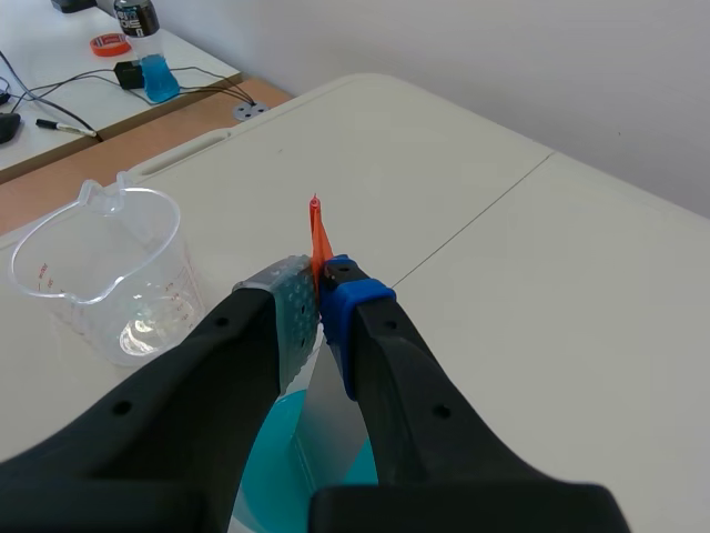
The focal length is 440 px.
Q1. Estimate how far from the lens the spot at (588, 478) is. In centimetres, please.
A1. It's roughly 24.9 centimetres from the lens.

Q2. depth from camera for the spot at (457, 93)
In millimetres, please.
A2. 663 millimetres or so.

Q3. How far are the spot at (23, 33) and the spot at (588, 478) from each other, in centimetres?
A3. About 154.1 centimetres, straight-line.

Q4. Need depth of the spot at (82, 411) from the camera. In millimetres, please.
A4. Maybe 276 millimetres.

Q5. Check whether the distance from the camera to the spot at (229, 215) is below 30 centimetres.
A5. no

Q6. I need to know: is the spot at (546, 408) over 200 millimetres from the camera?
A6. yes

